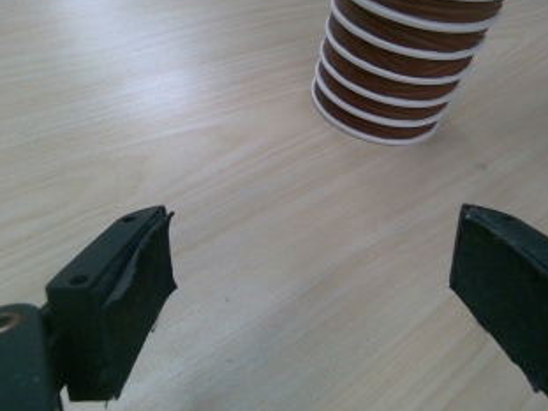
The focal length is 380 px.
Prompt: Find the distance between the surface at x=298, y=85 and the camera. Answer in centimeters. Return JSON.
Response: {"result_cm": 26.3}

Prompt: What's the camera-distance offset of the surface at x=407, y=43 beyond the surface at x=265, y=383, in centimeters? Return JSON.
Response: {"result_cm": 4.6}

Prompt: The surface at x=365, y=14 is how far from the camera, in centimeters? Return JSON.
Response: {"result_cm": 19.0}

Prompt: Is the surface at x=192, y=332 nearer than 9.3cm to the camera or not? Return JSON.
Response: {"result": false}

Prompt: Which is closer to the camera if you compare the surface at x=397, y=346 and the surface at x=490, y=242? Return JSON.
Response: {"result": "surface at x=490, y=242"}

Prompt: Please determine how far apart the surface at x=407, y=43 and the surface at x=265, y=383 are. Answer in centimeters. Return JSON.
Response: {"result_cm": 16.7}

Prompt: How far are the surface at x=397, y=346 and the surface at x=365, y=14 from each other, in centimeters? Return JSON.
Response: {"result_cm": 15.7}

